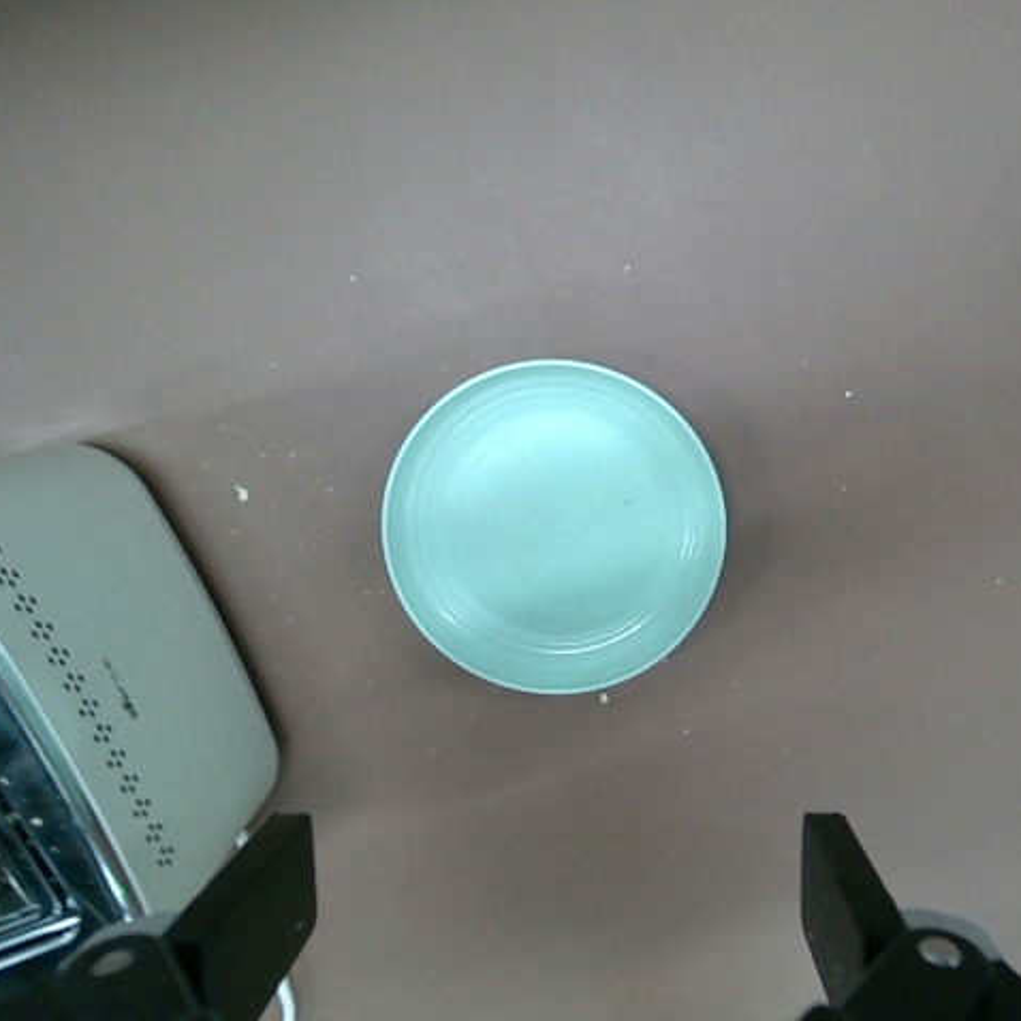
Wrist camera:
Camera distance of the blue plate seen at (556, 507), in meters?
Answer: ~0.492 m
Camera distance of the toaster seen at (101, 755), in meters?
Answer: ~0.362 m
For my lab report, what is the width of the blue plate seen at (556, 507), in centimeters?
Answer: ~19.8 cm
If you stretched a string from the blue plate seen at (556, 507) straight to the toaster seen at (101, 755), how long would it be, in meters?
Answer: ~0.257 m
